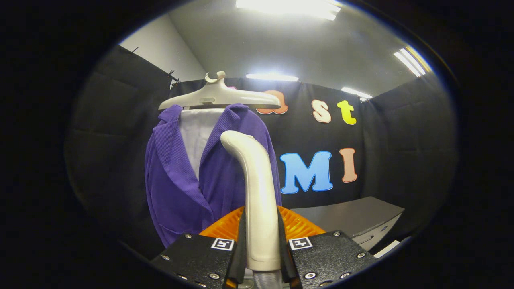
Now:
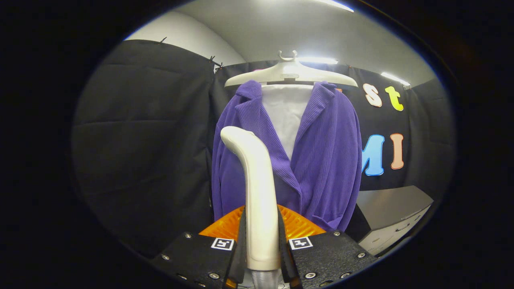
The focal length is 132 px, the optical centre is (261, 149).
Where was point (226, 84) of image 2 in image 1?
[159, 107]
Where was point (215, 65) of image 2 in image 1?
[173, 80]
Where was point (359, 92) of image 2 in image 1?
[307, 110]
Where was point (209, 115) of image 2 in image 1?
hidden
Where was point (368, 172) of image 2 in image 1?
[315, 188]
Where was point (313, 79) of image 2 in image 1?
[231, 101]
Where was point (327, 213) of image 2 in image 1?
hidden
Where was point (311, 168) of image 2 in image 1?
[214, 190]
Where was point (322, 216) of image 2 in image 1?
hidden
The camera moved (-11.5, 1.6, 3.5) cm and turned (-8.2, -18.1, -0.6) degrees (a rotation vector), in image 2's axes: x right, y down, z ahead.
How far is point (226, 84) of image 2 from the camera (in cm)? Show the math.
In image 1: (159, 107)
Lens distortion: too large to triangulate
Estimated depth ≈ 36.2 cm
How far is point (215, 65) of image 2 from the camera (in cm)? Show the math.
In image 1: (173, 80)
Lens distortion: too large to triangulate
Estimated depth ≈ 97.7 cm
